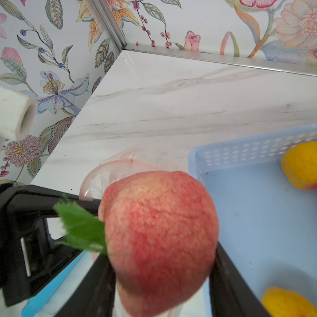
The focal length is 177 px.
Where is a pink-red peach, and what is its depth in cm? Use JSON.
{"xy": [160, 233], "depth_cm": 7.0}
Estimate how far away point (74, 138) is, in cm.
49.5
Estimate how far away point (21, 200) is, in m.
0.12
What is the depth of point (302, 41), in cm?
35.0
